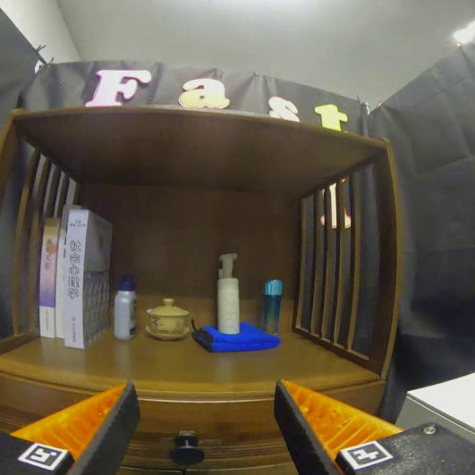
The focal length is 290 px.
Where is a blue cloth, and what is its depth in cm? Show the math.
Pixel: (247, 341)
Edges: (196, 341), (269, 334)
Apparent size = sqrt((269 - 196)^2 + (341 - 334)^2) = 73 px
Physical size: about 13.2 cm
Distance from the camera = focal length * physical size / apparent size = 290 * 13.2 / 73 = 52.4 cm
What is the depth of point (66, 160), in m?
0.474
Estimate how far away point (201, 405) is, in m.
0.287
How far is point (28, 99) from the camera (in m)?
0.984
